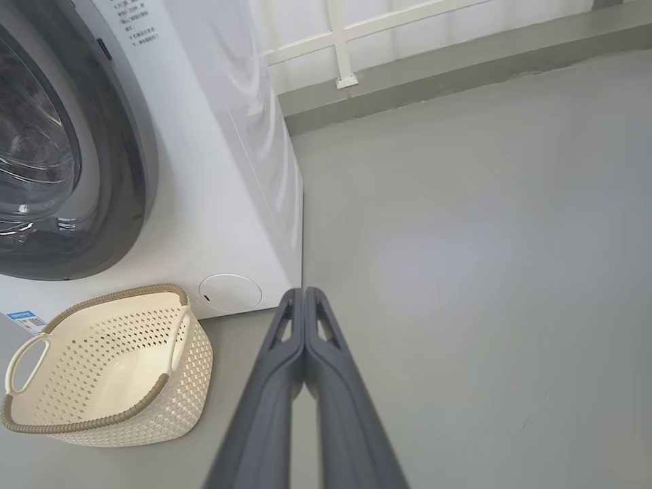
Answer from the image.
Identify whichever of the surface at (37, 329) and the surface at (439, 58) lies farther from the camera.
surface at (439, 58)
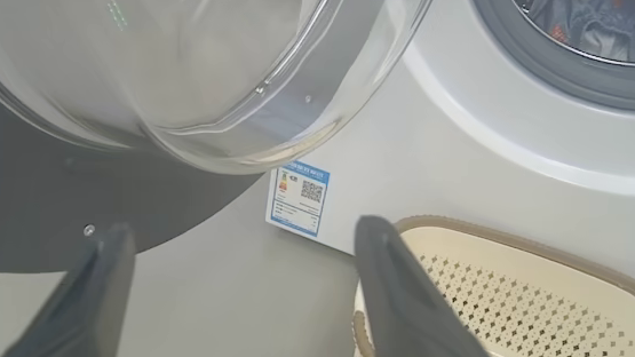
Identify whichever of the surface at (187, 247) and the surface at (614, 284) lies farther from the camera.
surface at (187, 247)
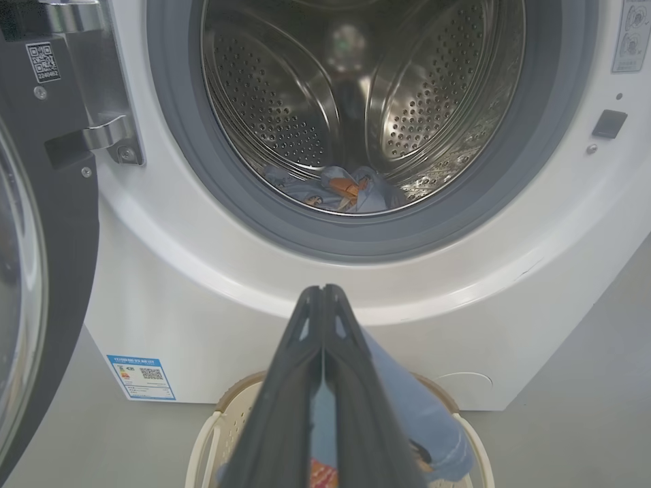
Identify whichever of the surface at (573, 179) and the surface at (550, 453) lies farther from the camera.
surface at (550, 453)
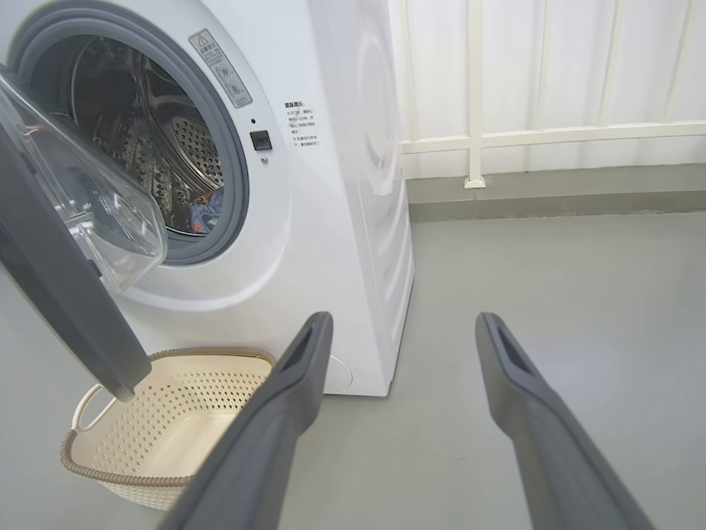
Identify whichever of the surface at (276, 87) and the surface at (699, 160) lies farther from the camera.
surface at (699, 160)
